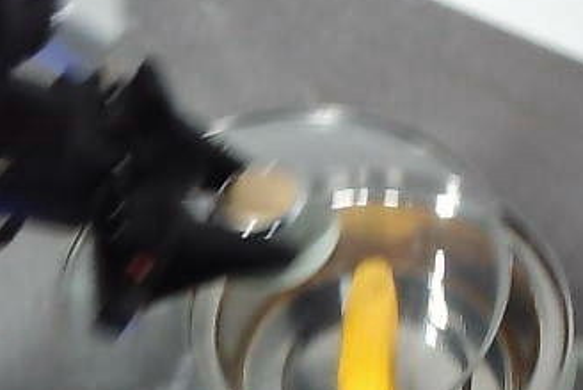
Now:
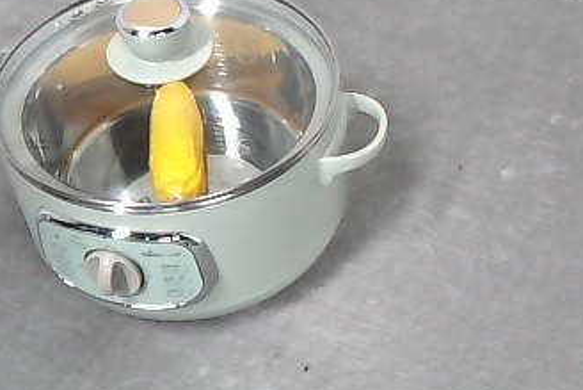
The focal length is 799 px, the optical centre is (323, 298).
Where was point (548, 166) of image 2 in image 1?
out of view
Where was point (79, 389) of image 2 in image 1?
out of view
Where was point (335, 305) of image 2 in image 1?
out of view
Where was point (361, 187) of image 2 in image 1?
out of view
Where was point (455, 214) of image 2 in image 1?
out of view
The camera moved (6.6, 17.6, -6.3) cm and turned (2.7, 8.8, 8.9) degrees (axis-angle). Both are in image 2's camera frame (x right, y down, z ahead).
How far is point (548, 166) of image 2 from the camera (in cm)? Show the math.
In image 1: out of view, so can't triangulate
Estimated depth ≈ 68.0 cm
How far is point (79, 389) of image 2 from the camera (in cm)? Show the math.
In image 1: out of view, so can't triangulate
Estimated depth ≈ 56.7 cm
